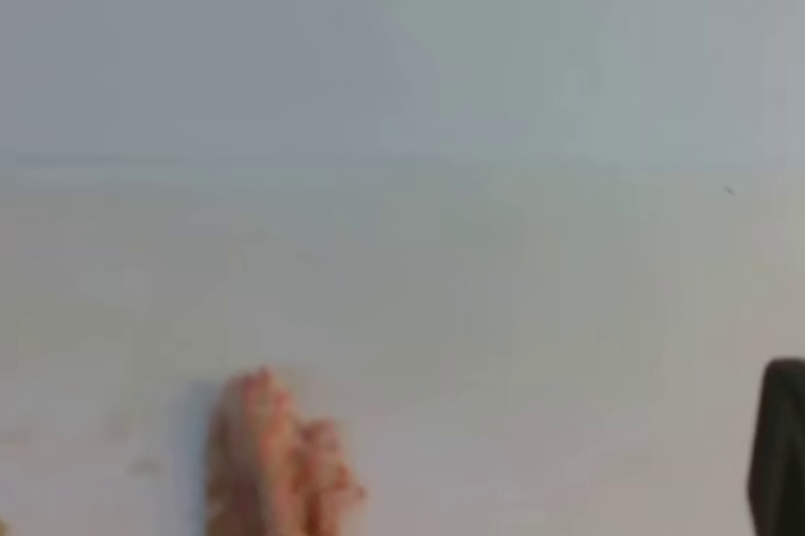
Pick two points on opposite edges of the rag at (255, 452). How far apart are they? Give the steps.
Physical size: about 6.2 cm
Endpoints: (206, 452), (344, 452)
Size in pixels = 344 - 206 = 138 px
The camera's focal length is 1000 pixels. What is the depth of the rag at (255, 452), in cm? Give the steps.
Depth = focal length * physical size / size in pixels = 1000 * 6.2 / 138 = 44.9 cm
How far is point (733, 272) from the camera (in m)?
0.58
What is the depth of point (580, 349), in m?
0.52
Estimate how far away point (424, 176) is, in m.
0.62
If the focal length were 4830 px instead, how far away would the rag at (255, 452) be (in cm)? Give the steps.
Depth = focal length * physical size / size in pixels = 4830 * 6.2 / 138 = 217.0 cm
